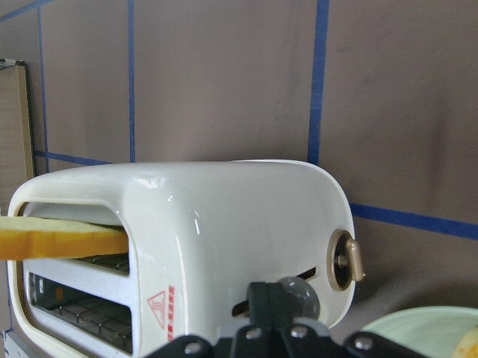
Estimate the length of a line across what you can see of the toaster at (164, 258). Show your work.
True size ≈ 25.2 cm
Edges: (7, 266), (357, 250)
Apparent size = √((357 − 7)² + (266 − 250)²) = 350 px
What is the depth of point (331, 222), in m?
0.22
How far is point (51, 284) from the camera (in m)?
0.26
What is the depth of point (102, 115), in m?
0.47
